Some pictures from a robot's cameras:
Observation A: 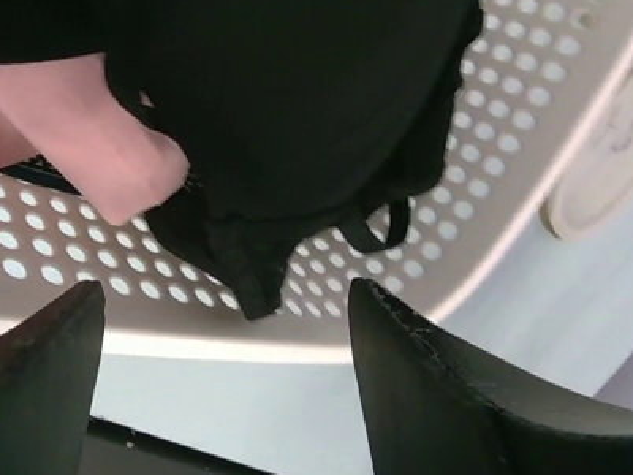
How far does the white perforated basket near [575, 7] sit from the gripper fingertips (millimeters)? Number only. 209
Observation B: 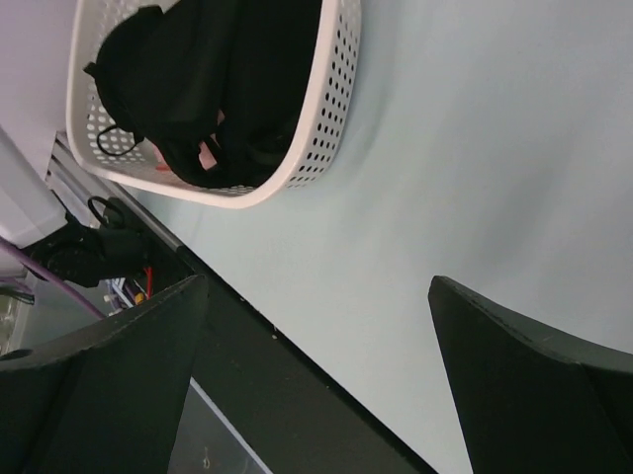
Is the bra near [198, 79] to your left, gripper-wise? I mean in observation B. yes
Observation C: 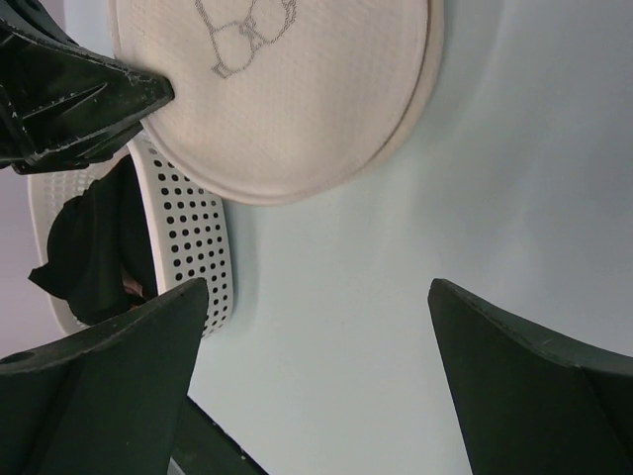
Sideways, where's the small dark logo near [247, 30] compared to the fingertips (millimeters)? left 32
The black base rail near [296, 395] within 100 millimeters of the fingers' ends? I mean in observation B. no
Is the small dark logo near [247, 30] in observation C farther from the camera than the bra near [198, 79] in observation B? no
